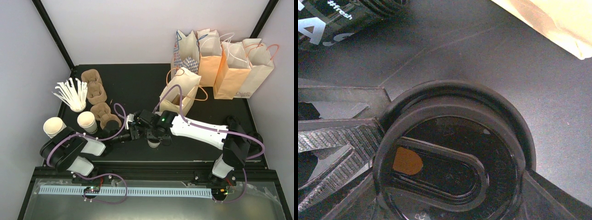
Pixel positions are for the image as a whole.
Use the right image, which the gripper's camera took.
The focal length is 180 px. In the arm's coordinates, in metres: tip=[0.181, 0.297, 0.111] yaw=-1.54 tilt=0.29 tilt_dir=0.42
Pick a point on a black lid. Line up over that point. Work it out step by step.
Black lid: at (454, 156)
Going straight down, the gripper lands at: (448, 173)
Offset right in the picture ≈ 0.003 m
Offset up in the picture ≈ 0.016 m
Picture right, in the arm's axes = (cos(yaw), sin(yaw)) = (cos(-1.54), sin(-1.54)) = (0.031, -1.000)
Picture up, in the arm's axes = (-sin(yaw), cos(yaw)) = (1.000, 0.031)
Move = offset right · picture right + offset up · picture up = 0.003 · (0.031, -1.000) + 0.016 · (1.000, 0.031) = (0.016, -0.003) m
Target = tip + move = (0.181, 0.297) + (0.016, -0.003) = (0.197, 0.294) m
Length of the move = √(0.016² + (-0.003)²) = 0.016 m
Lined up to begin with (within 0.02 m)? 0.016 < 0.02, so yes
